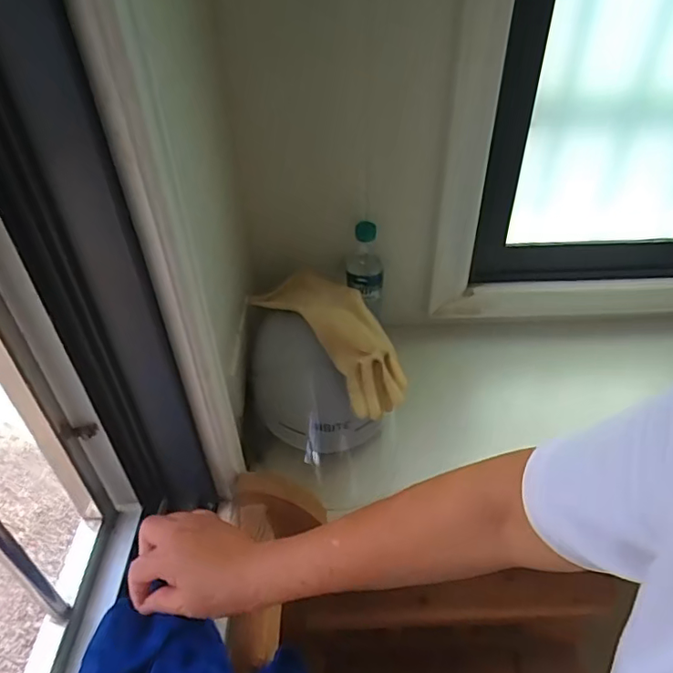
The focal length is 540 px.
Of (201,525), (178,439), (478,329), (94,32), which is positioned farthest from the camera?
(478,329)

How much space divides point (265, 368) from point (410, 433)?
294 mm

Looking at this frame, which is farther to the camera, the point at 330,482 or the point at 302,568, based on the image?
the point at 330,482

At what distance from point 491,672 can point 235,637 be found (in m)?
0.568

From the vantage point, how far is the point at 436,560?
15.83 inches

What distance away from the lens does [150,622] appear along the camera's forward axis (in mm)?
502

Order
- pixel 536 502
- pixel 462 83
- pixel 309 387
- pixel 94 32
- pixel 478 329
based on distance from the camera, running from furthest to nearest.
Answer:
pixel 478 329
pixel 462 83
pixel 309 387
pixel 536 502
pixel 94 32

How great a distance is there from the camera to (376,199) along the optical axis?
1.285 m

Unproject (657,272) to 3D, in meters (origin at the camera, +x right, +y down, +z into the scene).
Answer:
(0.544, -0.109, 0.918)

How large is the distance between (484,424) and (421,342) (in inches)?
6.82

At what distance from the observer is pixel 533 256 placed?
2.922ft

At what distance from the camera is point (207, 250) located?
86.5 cm

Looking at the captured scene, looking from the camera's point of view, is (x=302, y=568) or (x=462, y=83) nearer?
(x=302, y=568)

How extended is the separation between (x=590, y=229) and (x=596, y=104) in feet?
1.053

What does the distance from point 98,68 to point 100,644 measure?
18.70 inches

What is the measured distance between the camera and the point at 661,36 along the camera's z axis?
0.743 m

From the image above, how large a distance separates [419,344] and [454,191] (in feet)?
1.542

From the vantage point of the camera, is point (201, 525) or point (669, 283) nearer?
point (201, 525)

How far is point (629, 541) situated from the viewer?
287mm

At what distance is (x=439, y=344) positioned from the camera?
3.099 ft

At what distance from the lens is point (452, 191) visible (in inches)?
48.28

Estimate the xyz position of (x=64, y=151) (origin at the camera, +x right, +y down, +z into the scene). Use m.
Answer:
(-0.175, -0.119, 0.348)

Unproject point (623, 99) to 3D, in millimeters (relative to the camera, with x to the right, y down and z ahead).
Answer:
(428, -353, 806)
